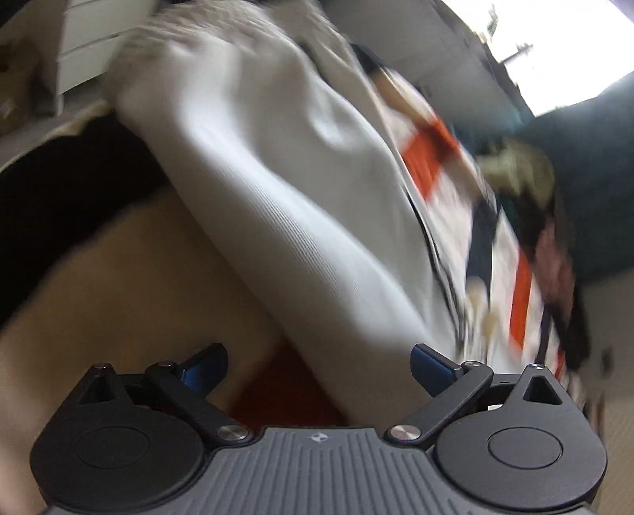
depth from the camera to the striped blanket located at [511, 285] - 22.7 inches.
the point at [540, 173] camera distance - 46.3 inches.
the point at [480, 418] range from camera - 2.4 inches.
